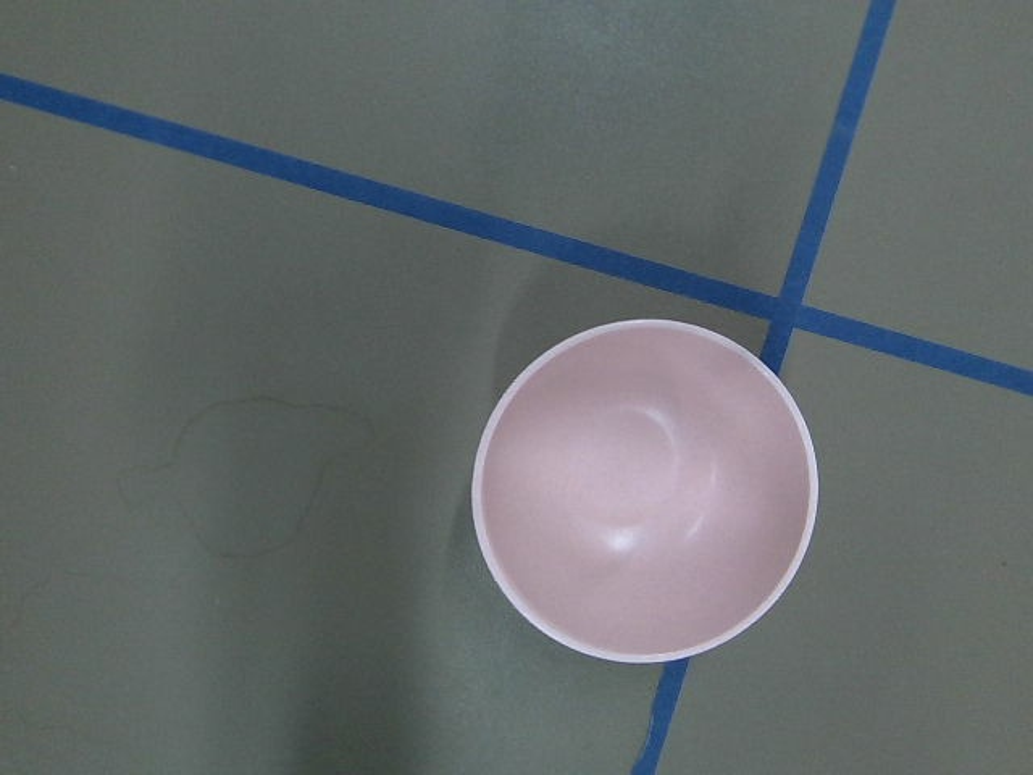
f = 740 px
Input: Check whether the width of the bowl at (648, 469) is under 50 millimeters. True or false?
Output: false
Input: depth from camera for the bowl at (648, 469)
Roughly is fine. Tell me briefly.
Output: Depth: 314 millimeters.
